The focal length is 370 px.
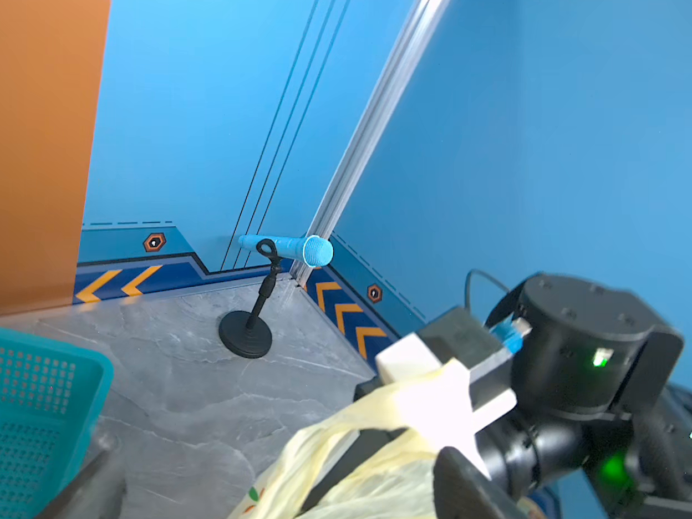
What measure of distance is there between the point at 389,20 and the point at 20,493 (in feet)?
3.062

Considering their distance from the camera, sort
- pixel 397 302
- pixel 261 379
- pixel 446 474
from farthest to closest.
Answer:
1. pixel 397 302
2. pixel 261 379
3. pixel 446 474

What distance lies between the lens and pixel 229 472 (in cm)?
53.5

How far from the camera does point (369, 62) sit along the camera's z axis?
808mm

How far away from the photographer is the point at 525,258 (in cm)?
77.7

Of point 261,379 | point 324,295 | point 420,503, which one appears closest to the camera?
point 420,503

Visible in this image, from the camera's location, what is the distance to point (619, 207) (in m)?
0.694

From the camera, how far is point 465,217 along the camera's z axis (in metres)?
0.835

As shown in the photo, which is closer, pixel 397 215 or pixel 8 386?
pixel 8 386

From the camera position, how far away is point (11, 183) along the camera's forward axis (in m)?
0.437

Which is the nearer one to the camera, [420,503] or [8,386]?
[420,503]

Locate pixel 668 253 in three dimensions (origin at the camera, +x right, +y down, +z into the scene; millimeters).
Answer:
(483, -9, 663)

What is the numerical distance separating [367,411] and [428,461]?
2.8 centimetres

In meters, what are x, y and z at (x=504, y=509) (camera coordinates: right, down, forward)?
(0.030, 0.046, 0.080)

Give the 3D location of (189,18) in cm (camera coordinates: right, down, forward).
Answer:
(-22.1, -31.8, 49.2)

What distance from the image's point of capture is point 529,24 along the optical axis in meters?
0.744

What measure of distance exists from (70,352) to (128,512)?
202 millimetres

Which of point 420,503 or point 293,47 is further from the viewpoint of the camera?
point 293,47

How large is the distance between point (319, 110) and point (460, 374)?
718 millimetres

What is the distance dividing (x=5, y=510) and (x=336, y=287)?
0.788 m

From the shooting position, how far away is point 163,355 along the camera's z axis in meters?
0.622

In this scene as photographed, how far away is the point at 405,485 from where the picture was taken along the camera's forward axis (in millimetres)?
152

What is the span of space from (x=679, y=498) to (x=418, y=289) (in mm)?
685
